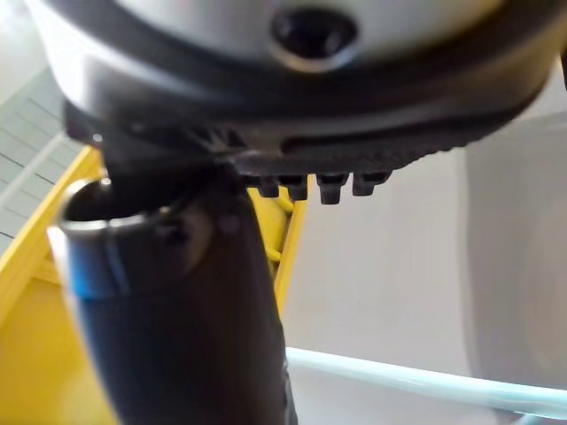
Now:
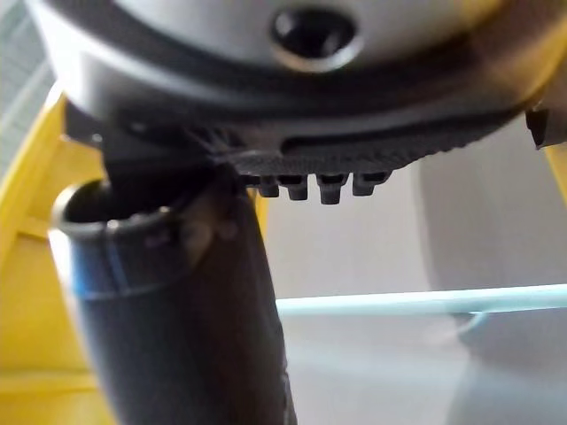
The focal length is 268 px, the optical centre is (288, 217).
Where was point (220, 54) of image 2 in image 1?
moved
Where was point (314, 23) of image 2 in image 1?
on the gripper
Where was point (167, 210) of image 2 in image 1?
on the gripper
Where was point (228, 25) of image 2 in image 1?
moved
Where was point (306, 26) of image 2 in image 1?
on the gripper
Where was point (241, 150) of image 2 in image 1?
on the gripper
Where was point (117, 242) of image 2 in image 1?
on the gripper
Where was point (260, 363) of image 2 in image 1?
on the gripper
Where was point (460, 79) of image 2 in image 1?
on the gripper
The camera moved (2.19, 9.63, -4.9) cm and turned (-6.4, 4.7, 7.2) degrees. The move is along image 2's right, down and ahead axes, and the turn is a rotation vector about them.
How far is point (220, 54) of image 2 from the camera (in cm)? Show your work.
Match in image 1: it moved, so can't triangulate
Depth by eye ≈ 4.1 cm
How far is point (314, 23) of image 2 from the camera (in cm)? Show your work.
Match in image 1: it moves with the camera, so can't triangulate
Depth by eye ≈ 3.9 cm
